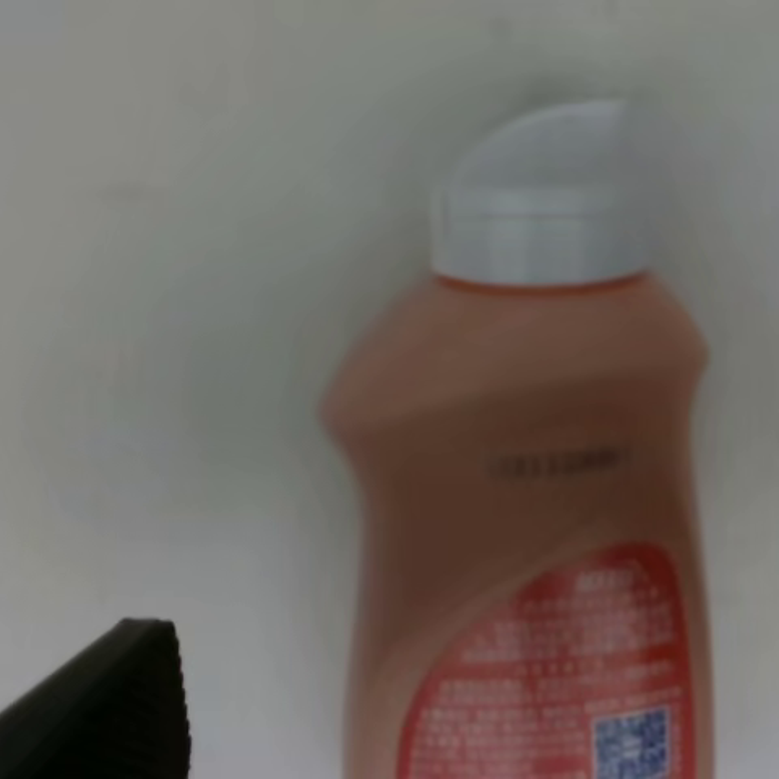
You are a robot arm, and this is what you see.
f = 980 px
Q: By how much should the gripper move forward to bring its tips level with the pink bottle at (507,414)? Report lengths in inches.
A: 0.4
